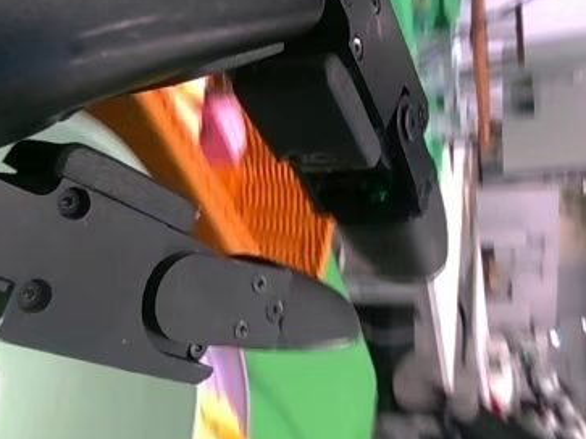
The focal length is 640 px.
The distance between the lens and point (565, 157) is 5 ft.
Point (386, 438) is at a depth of 10 ft.
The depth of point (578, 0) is 7 ft.
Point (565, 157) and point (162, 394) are 4 ft apart.
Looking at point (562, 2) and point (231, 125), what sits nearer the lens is point (231, 125).
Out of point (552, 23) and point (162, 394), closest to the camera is point (162, 394).
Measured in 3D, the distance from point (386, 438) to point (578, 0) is 7 ft.
